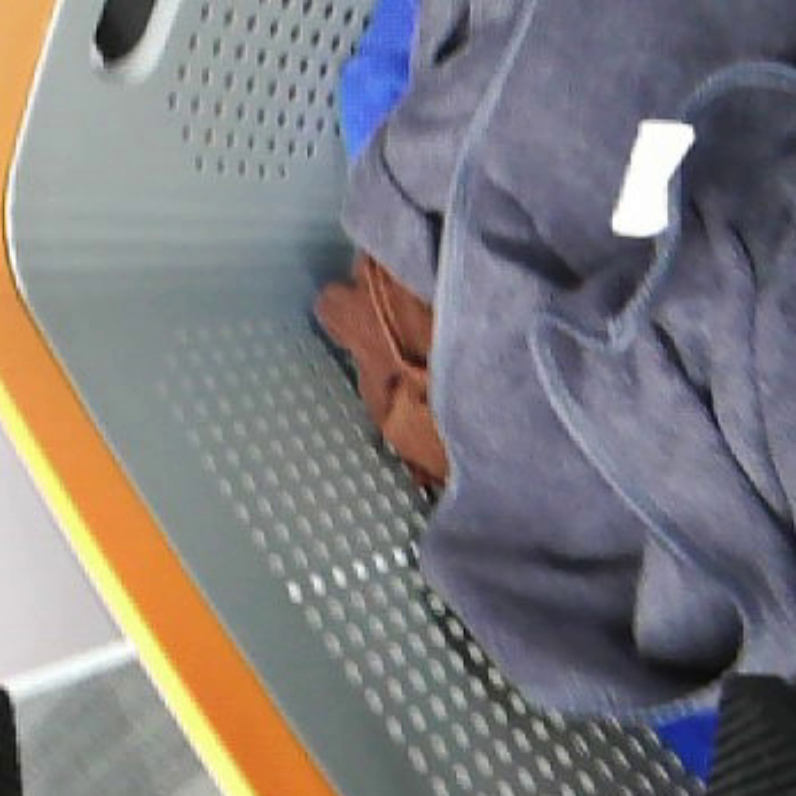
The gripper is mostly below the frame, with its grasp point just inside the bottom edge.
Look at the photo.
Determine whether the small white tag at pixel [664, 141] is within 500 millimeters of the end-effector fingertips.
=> Yep
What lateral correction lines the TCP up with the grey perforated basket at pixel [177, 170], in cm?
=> My estimate is 6.0 centimeters left.
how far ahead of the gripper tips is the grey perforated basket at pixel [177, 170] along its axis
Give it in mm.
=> 311 millimeters more.
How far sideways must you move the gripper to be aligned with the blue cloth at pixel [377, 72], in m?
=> Estimate: 0.011 meters right.
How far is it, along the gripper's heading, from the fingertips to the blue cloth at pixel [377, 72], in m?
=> That'd be 0.328 meters.
